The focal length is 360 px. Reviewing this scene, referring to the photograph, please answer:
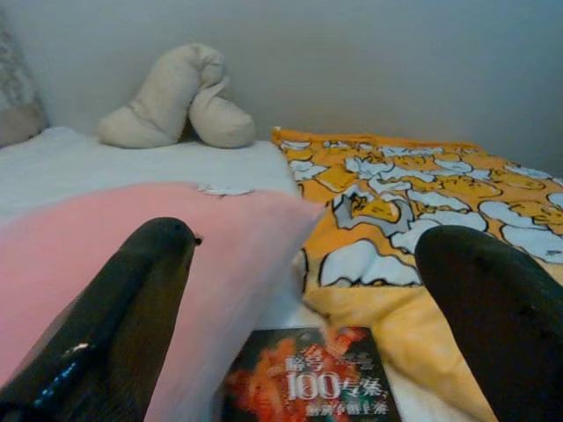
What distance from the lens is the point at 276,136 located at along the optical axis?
1191 mm

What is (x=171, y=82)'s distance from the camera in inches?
40.65

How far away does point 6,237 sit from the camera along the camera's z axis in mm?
250

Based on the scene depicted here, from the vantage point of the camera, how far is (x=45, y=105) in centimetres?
118.1

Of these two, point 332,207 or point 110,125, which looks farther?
point 110,125

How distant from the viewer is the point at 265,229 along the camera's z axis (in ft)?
1.10

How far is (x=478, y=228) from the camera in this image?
629mm

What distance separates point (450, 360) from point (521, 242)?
38.3 centimetres

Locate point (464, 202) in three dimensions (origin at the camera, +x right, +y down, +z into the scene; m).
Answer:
(0.390, -0.011, 0.753)

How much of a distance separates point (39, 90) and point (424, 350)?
1.35m

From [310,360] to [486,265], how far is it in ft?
0.91

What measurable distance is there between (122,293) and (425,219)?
65.5 centimetres

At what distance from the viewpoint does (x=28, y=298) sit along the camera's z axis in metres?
0.20

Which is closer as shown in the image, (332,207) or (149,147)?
(332,207)

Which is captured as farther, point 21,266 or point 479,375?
point 21,266

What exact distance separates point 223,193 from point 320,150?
0.75 meters

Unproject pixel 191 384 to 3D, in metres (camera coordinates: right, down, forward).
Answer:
(-0.054, 0.106, 0.211)

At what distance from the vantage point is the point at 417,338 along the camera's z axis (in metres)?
0.33

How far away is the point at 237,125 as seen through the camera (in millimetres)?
1057

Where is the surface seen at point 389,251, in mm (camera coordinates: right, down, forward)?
(159, 65, 525)

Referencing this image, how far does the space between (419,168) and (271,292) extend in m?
0.78

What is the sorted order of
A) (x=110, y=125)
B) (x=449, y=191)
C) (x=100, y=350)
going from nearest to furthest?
(x=100, y=350) → (x=449, y=191) → (x=110, y=125)

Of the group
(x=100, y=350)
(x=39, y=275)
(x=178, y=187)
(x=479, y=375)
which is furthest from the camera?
(x=178, y=187)
